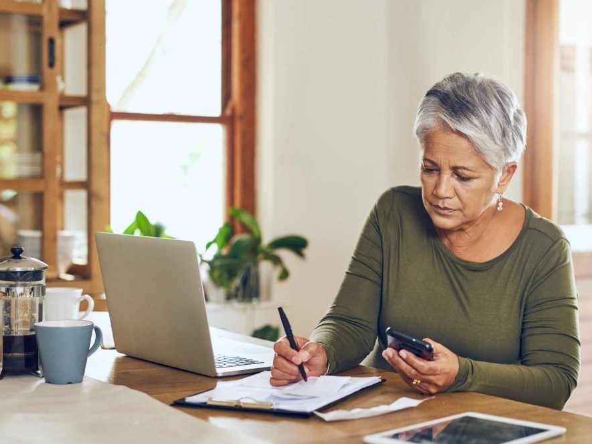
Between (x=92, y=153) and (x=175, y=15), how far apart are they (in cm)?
90

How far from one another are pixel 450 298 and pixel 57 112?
1836 millimetres

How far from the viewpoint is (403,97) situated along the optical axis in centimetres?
398

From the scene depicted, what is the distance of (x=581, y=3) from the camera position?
11.1 feet

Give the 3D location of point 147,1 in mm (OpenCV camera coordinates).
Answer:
(-661, -981, 3699)

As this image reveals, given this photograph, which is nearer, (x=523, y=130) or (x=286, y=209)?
(x=523, y=130)

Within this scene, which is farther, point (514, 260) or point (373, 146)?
point (373, 146)

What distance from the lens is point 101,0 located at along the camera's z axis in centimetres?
318

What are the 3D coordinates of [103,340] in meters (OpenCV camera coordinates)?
(-0.45, 0.28, 1.94)

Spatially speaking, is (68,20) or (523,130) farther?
(68,20)

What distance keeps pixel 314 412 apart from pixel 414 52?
2.90 m

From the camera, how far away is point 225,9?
3.85 metres

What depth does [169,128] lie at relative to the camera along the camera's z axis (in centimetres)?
378

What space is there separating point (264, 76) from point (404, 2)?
79 cm

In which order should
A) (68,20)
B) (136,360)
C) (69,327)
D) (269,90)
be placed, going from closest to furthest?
1. (69,327)
2. (136,360)
3. (68,20)
4. (269,90)

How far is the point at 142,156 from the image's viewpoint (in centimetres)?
373

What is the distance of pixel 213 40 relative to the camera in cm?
385

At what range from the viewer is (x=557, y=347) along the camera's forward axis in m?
1.73

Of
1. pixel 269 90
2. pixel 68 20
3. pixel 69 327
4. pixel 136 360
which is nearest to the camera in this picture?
pixel 69 327

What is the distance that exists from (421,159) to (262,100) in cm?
203

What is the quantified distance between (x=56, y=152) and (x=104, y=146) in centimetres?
18

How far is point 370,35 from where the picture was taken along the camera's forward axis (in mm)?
3964

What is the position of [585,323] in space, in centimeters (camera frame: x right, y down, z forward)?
(121, 43, 347)
